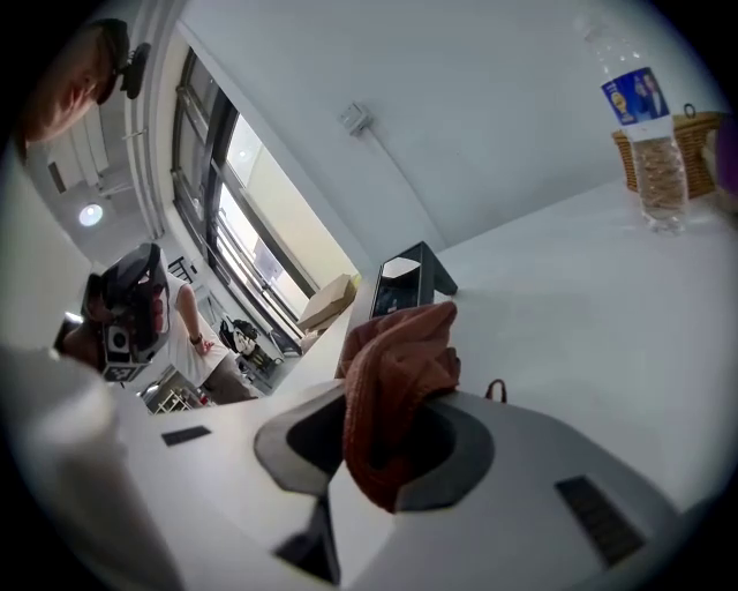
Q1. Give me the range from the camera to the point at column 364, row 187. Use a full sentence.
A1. Looking through the camera, the point at column 364, row 187 is about 21.0 inches away.

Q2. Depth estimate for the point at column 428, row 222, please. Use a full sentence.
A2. The z-distance from the camera to the point at column 428, row 222 is 20.3 inches.

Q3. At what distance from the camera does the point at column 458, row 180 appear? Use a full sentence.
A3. The estimated depth of the point at column 458, row 180 from the camera is 15.9 inches.

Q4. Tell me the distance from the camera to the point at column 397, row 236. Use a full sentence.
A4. In this image, the depth of the point at column 397, row 236 is roughly 23.2 inches.

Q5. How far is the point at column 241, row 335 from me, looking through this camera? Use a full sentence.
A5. From the lens, the point at column 241, row 335 is about 100.4 inches away.

